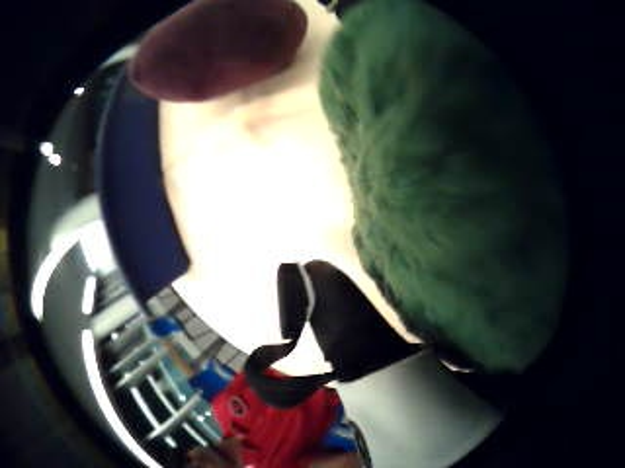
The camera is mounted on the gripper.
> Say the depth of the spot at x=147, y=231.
approx. 0.146 m
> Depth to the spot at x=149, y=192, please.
approx. 0.150 m
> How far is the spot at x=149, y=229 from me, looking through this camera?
approx. 0.149 m
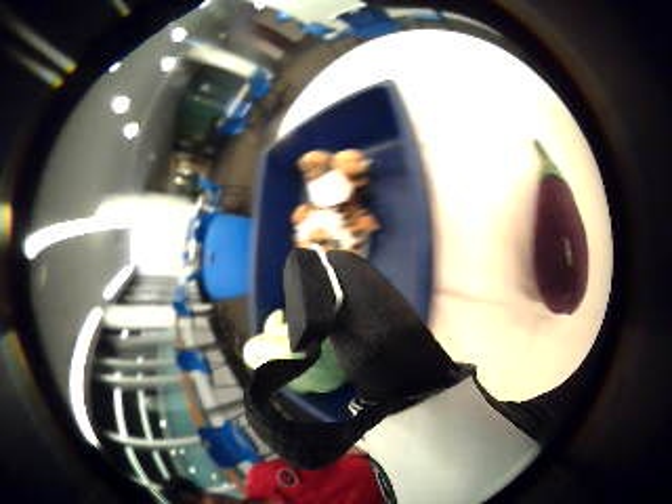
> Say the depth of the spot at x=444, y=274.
approx. 0.142 m
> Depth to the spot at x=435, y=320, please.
approx. 0.141 m
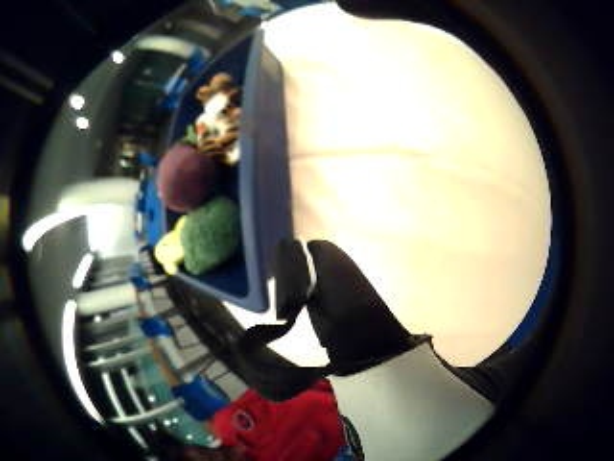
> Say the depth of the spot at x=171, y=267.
approx. 0.183 m
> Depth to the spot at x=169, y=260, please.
approx. 0.182 m
